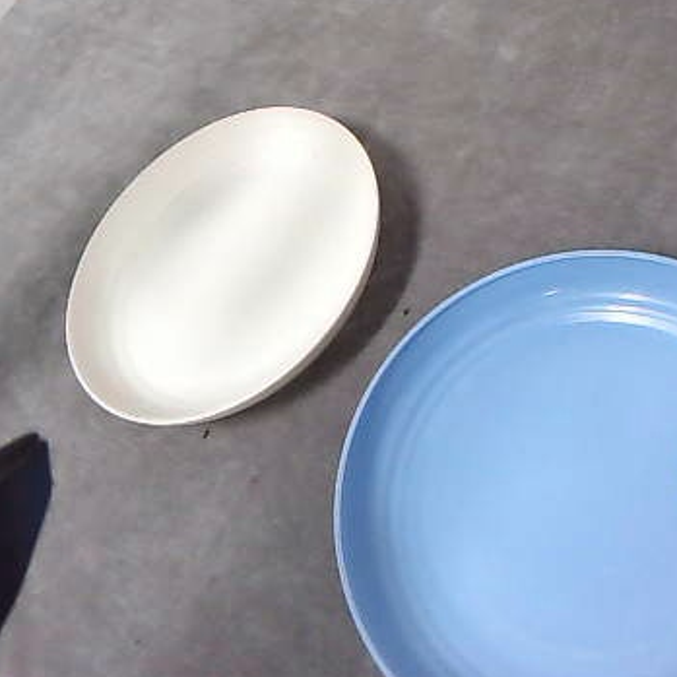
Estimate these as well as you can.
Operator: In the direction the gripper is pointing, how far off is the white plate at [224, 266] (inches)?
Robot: 14.1 inches from the fingertips.
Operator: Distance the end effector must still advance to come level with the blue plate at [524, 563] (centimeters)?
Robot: I'd say 17.1 centimeters.
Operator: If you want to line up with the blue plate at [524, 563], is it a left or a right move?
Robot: That's right.
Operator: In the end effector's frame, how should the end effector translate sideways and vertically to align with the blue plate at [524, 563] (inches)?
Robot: Shift 2.3 inches right and 6.6 inches down.
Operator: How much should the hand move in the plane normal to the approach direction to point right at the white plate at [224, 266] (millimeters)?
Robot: Go 84 millimeters left and 118 millimeters down.
